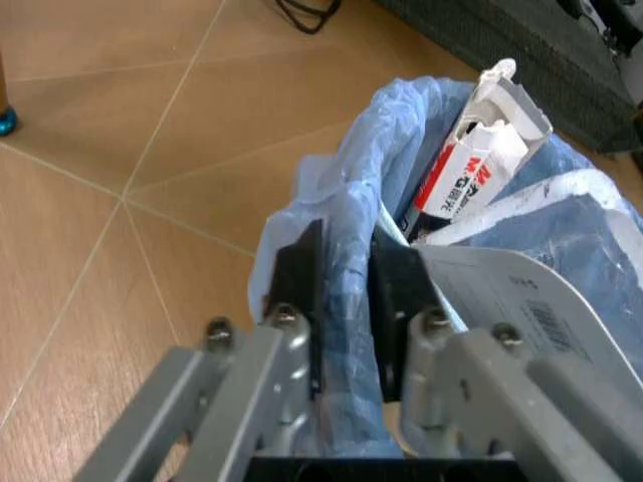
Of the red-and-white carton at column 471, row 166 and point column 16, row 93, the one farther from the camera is point column 16, row 93.
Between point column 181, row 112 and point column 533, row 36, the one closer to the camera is point column 181, row 112.
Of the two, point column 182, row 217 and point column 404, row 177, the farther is point column 182, row 217.
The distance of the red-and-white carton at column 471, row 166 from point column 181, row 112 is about 15.3 in.
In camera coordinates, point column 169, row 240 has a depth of 14.0 in.
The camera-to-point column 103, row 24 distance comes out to 17.3 in.
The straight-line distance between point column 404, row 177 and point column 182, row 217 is 11.5 in.
